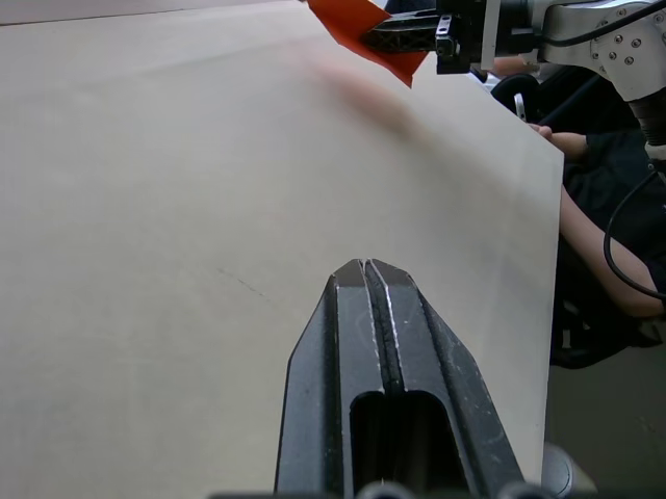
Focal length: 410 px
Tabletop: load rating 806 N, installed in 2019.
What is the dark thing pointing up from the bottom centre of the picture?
It is a black robot gripper with its two fingers closed together.
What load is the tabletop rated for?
The tabletop is rated for a load of 806 N.
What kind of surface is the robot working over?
It is working over a plain, pale tabletop.
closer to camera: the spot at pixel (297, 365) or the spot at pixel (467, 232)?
the spot at pixel (297, 365)
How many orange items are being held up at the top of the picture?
There is one orange item being held up.
